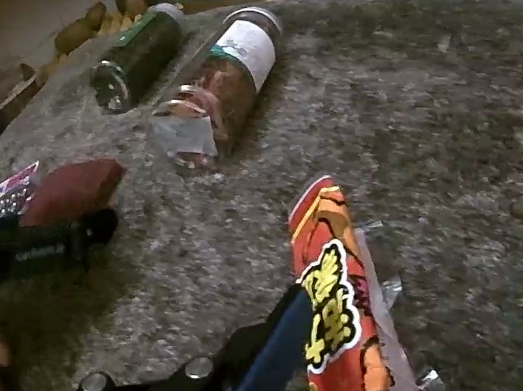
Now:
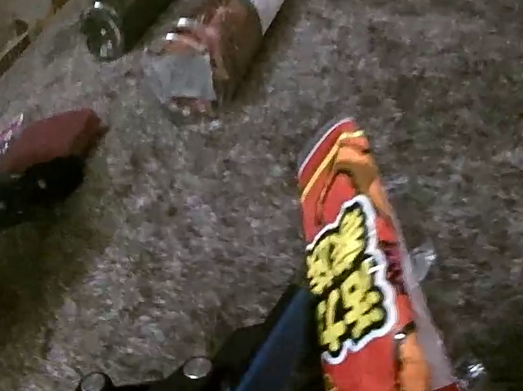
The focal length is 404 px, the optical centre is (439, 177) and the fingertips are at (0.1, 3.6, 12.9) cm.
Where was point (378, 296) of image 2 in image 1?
[348, 317]
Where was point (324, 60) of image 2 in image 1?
[312, 118]
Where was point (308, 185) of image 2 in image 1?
[297, 230]
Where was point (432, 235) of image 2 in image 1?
[400, 270]
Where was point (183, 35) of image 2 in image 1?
[186, 99]
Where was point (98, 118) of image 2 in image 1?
[120, 167]
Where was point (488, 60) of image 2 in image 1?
[454, 113]
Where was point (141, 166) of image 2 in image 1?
[153, 214]
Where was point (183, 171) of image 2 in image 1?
[191, 218]
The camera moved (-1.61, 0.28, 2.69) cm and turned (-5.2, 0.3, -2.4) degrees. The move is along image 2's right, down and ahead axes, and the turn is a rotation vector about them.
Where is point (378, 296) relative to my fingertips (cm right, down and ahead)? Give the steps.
In image 1: (348, 317)
Lens distortion: too large to triangulate
Depth ≈ 9.6 cm
Right of the camera = (x - centre x) · depth / focal length = (378 - 439) · 9.6 / 404 = -1.4 cm
Down from the camera = (y - centre y) · depth / focal length = (296 - 177) · 9.6 / 404 = 2.8 cm
From the fingertips = (right, down, depth) - fingertips = (-1.4, 2.8, 9.6) - (0.1, 3.6, 12.9) = (-1.5, -0.8, -3.3) cm
Would closing now pinch that exact spot? maybe
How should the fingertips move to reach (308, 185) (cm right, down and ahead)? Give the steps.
In image 1: (297, 230)
Lens distortion: too large to triangulate
Depth ≈ 13.5 cm
Right of the camera ≈ -4.6 cm
Down from the camera ≈ 0.3 cm
From the fingertips = (right, down, depth) - fingertips = (-4.6, 0.3, 13.5) - (0.1, 3.6, 12.9) = (-4.7, -3.3, 0.6) cm
Would closing now pinch that exact spot? no
